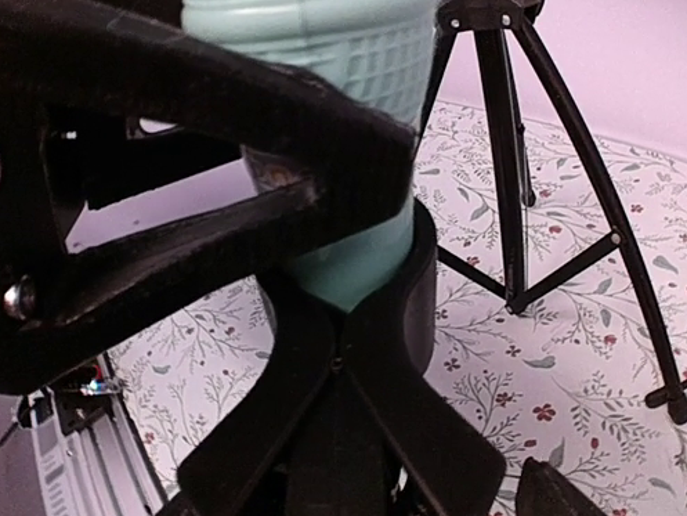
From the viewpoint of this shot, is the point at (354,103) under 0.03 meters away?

Nope.

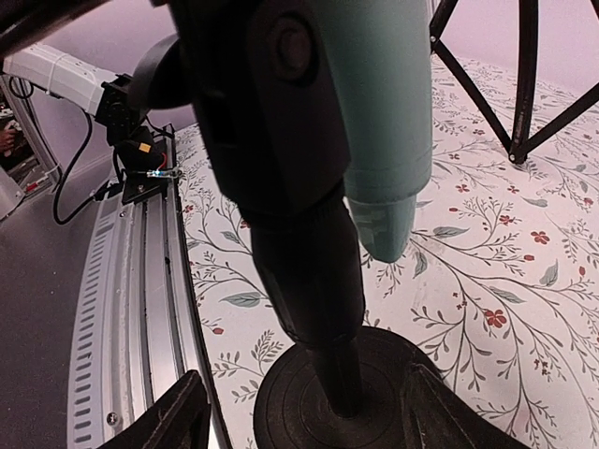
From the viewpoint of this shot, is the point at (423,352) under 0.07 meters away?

Nope.

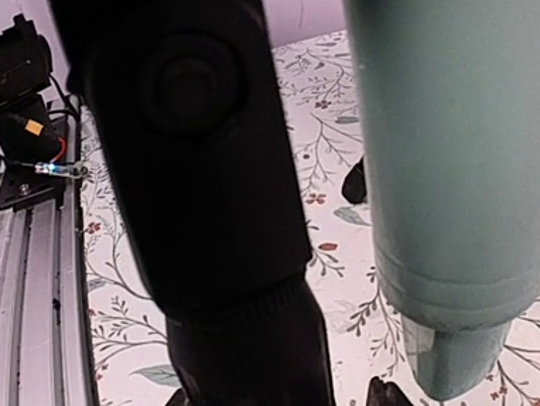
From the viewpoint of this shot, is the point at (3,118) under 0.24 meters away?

Nope.

